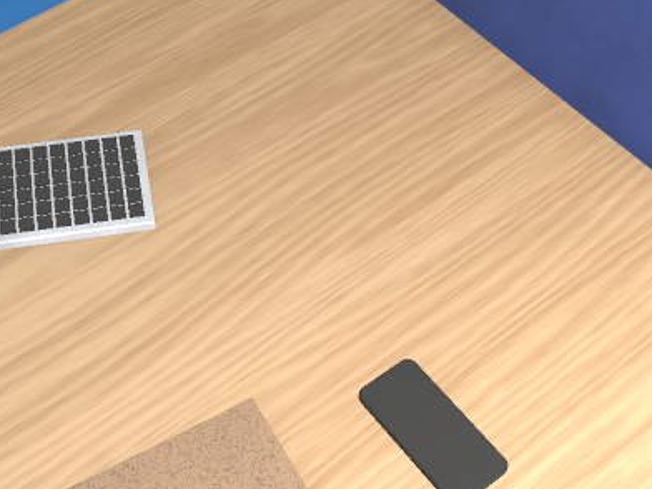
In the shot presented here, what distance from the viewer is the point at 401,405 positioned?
1039mm

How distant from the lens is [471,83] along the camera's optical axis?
1.292 metres

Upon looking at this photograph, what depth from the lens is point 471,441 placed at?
102.3 cm

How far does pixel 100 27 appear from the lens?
4.307 ft

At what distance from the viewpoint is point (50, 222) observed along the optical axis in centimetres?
112.3

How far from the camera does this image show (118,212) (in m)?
1.136

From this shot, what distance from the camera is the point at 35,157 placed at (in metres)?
1.171

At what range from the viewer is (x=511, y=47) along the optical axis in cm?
130.7

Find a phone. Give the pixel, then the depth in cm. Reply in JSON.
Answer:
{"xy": [433, 433], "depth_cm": 102.5}

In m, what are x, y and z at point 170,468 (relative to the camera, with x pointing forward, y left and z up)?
(0.975, 0.138, -0.198)

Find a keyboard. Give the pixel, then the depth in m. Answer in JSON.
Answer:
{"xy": [4, 198], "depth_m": 1.137}
